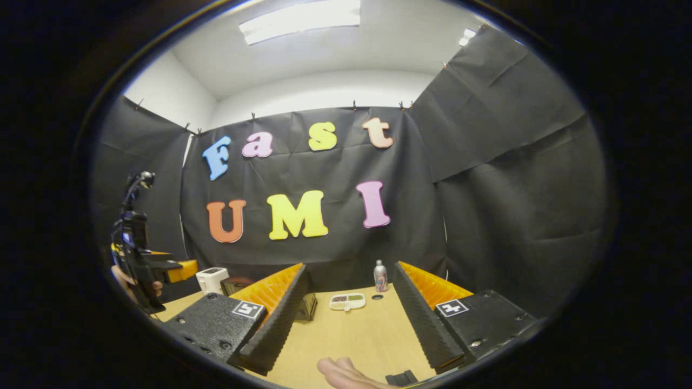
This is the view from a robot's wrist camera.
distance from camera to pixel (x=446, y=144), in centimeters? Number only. 87.2
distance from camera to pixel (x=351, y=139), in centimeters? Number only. 110.5
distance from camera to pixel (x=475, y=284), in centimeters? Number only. 62.2
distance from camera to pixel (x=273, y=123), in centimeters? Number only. 109.3
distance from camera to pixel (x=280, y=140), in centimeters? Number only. 107.3
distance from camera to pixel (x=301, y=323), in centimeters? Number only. 47.5
